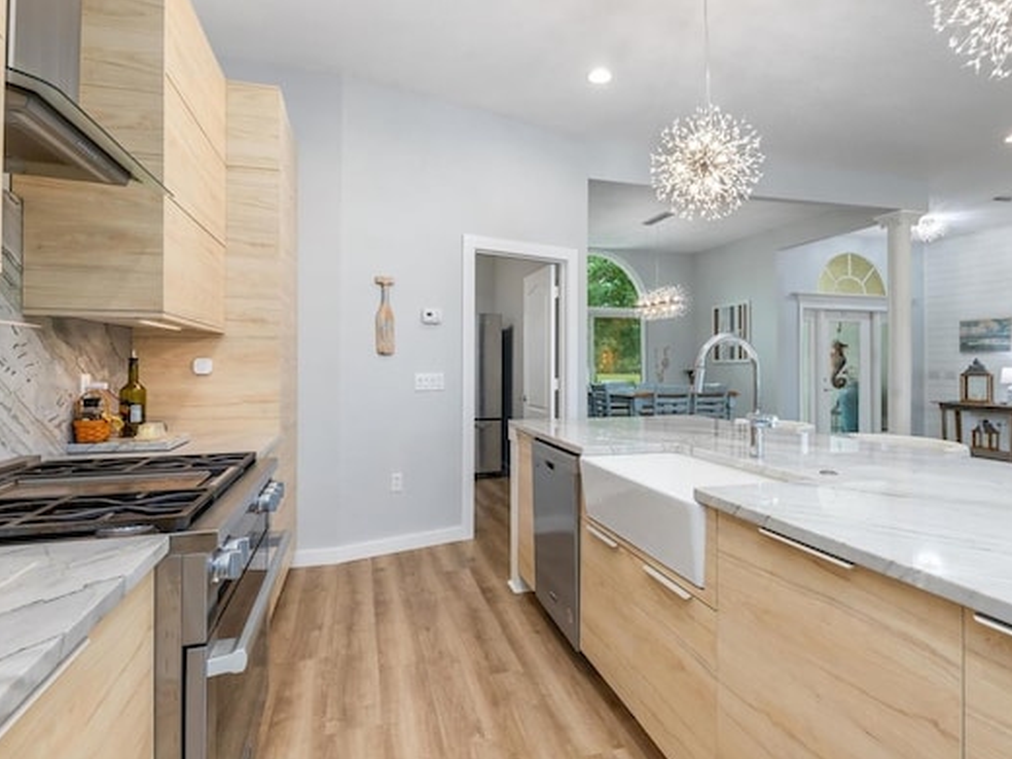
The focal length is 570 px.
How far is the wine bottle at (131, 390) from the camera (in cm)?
235.7
